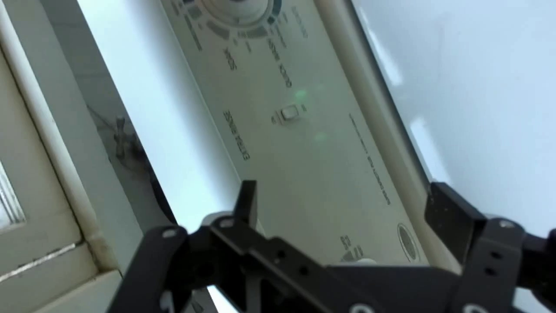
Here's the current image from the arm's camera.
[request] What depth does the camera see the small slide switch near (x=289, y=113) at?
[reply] roughly 11.3 inches
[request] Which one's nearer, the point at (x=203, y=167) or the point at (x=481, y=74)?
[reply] the point at (x=203, y=167)
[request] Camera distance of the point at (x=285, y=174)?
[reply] roughly 11.1 inches
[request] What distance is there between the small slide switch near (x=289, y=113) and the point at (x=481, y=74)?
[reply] roughly 7.0 inches
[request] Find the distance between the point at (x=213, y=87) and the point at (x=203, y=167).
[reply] roughly 2.9 inches
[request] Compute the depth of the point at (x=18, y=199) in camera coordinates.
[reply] roughly 14.8 inches
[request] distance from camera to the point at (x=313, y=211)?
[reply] roughly 11.3 inches
